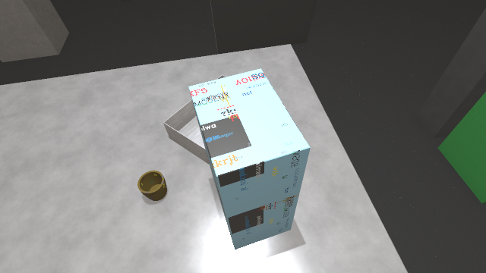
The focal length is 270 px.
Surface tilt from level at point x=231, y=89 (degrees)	0
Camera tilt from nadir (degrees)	39
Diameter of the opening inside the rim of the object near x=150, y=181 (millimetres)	42
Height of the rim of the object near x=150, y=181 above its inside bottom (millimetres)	40
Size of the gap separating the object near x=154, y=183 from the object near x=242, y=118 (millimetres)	90
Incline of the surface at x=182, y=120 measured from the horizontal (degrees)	89
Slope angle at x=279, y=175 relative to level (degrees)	90
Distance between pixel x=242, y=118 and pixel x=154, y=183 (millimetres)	311
